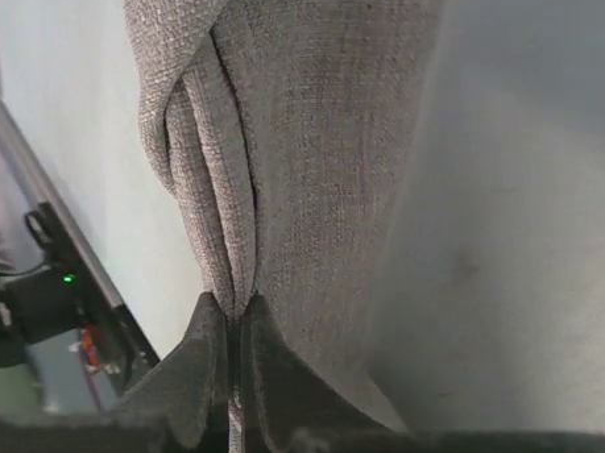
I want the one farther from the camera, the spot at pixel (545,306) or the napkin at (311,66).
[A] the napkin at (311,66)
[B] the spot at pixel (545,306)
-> [B]
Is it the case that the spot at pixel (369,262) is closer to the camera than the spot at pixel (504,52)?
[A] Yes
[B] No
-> [B]
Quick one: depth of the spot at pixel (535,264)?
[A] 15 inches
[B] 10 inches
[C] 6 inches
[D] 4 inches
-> [C]
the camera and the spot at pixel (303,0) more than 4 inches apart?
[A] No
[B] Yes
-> [B]
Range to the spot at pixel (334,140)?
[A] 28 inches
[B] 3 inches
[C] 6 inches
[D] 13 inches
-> [C]
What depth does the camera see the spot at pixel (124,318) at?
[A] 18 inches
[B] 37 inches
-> [A]
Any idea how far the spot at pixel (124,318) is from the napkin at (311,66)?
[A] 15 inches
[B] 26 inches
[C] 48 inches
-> [A]
